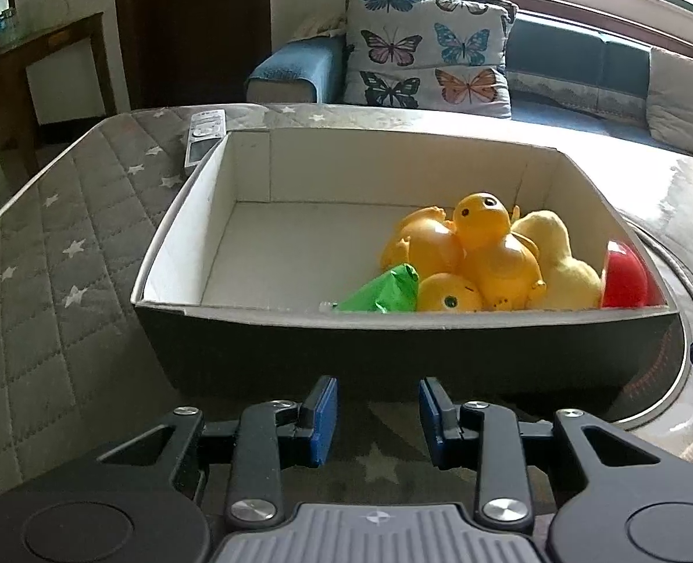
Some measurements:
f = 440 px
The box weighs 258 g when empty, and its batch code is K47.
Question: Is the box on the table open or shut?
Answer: The box is open at the top.

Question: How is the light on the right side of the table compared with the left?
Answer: The right side is much brighter, with strong glare on the surface.

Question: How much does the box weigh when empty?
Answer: The empty box weighs 258 g.

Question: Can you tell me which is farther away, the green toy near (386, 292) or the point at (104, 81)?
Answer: the point at (104, 81)

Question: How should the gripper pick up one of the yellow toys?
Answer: Grip its body gently from above.

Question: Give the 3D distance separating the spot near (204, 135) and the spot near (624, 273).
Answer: approximately 44.1 cm

